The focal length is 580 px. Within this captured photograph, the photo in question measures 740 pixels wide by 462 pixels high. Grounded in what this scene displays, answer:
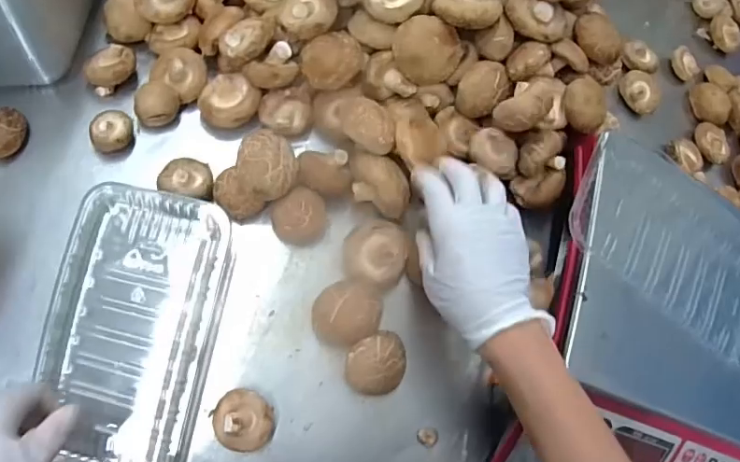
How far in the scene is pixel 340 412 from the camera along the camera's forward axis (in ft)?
1.510

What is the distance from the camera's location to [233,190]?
460 mm

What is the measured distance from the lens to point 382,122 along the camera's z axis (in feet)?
1.502

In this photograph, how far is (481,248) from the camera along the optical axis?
393 mm

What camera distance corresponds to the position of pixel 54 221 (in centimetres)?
45.9

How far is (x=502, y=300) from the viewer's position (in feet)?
1.239

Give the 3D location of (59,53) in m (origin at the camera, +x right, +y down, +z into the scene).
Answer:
(-0.279, -0.180, 0.462)

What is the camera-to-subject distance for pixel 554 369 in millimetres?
357

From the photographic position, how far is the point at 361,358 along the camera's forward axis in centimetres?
44.8

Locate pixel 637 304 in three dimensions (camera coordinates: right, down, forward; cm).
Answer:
(21.3, 4.9, 41.8)

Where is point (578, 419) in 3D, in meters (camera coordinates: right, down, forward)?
(0.136, 0.116, 0.337)

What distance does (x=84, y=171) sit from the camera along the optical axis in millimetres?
479
